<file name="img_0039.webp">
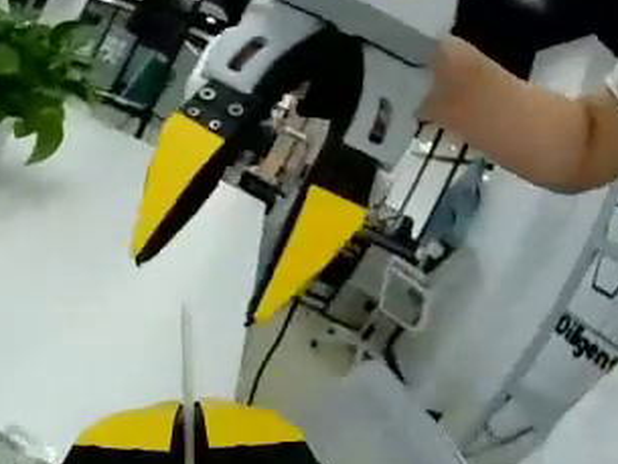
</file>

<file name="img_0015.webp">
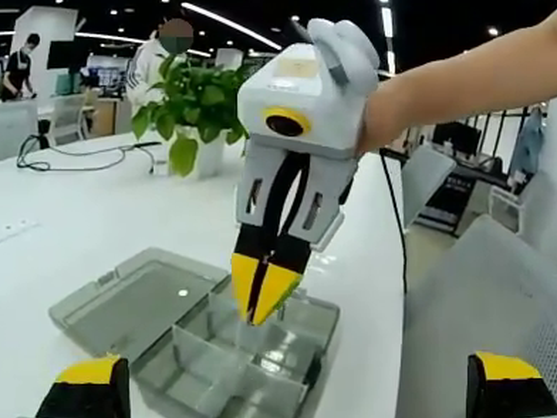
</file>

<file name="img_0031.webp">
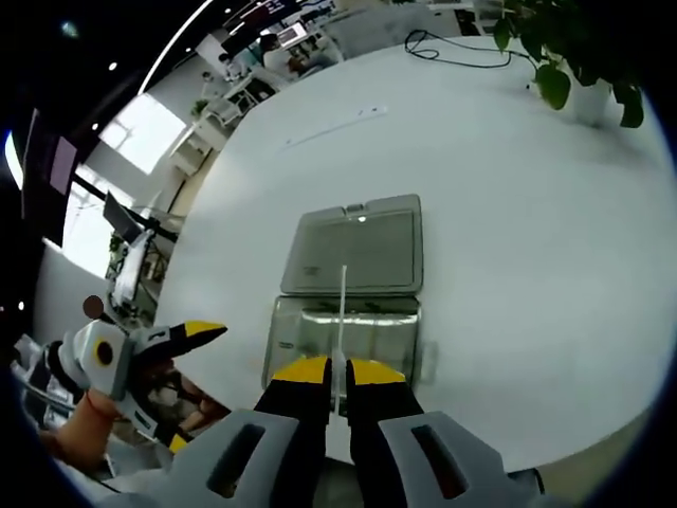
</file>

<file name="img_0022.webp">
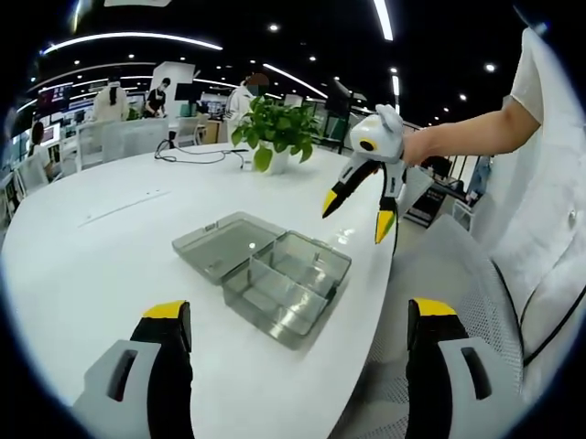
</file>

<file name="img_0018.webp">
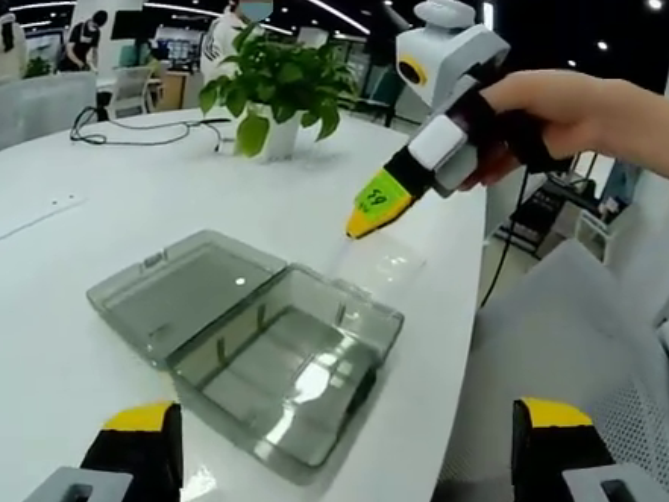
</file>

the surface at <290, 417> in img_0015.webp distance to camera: 19.2cm
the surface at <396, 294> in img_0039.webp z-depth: 253.6cm
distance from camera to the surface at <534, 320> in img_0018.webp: 27.7cm
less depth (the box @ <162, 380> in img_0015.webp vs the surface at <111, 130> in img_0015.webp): the box @ <162, 380> in img_0015.webp
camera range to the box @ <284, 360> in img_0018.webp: 25.2cm
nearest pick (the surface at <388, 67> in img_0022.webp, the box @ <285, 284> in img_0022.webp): the box @ <285, 284> in img_0022.webp
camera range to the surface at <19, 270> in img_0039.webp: 40.2cm
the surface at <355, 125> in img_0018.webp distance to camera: 151.6cm
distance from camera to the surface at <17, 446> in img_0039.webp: 18.0cm
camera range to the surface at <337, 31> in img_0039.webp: 17.2cm
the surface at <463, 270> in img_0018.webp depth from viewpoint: 46.7cm
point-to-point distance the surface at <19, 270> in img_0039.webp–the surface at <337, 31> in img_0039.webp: 43.3cm
